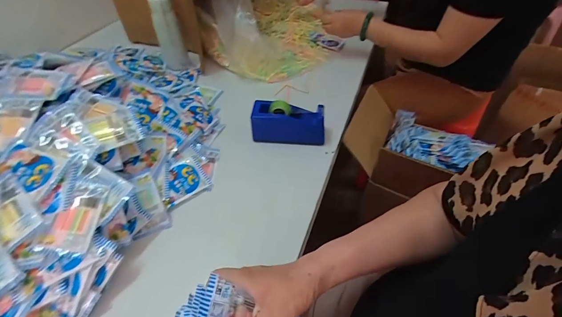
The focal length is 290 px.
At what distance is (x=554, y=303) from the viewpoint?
0.18 meters

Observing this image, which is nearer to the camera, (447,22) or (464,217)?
(464,217)

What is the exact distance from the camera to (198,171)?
526mm

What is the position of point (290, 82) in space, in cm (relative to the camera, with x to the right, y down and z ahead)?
(2.4, -20.0, 76.2)

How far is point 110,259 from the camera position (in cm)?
39.2

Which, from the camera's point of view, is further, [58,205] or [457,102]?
[457,102]

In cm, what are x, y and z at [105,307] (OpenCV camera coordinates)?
(-24.1, 20.4, 39.6)

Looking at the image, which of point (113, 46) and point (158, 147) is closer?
point (158, 147)

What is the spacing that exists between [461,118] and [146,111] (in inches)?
33.58

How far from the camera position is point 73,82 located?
494 millimetres

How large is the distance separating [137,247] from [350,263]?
0.33 meters

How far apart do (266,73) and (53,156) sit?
19.61 inches

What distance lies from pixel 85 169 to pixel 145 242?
0.464 ft

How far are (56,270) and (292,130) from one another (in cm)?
41.8

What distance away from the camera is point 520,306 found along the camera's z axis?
0.20 meters

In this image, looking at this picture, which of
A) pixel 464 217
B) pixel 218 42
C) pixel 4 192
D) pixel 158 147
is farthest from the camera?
pixel 218 42

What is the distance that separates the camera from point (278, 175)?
21.80 inches

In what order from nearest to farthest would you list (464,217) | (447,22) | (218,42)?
(464,217)
(447,22)
(218,42)

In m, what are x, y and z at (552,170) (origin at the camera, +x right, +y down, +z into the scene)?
(0.235, 0.010, 0.250)

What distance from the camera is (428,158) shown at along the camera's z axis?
643mm

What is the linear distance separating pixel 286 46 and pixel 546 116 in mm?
1060

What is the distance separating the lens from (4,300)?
34.6 centimetres

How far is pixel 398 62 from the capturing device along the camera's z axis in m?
0.88
